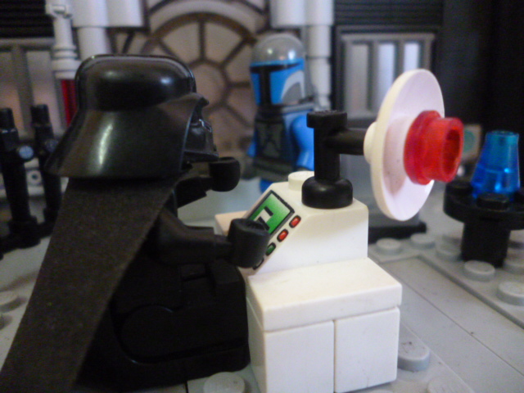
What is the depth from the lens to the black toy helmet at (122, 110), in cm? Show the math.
Opposite edges: (50, 157), (217, 157)
True span across the view ≈ 2.0 cm
Span in the image = 217 - 50 = 167 px
Focal length ≈ 420 px
Depth = focal length * true span / span in the image = 420 * 2.0 / 167 = 5.0 cm
